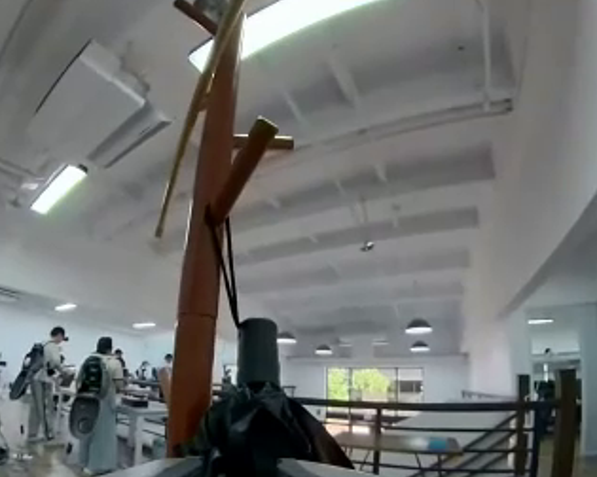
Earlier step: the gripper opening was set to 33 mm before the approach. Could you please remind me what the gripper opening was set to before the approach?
It was set to 33 mm.

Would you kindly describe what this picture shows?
The picture looks up past a reddish-brown wooden stand with pegs and a black folded item with a grey handle, in a bright room with people standing at tables on the left and a dark railing on the right.

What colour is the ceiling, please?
The ceiling is white.

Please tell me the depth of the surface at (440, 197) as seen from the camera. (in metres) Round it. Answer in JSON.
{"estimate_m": 3.7}

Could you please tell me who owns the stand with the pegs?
I'm sorry, but the photo can't show who owns the stand.

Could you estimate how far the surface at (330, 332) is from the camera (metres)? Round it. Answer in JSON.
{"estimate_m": 5.4}

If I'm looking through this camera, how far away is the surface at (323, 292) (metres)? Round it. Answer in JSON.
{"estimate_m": 5.5}

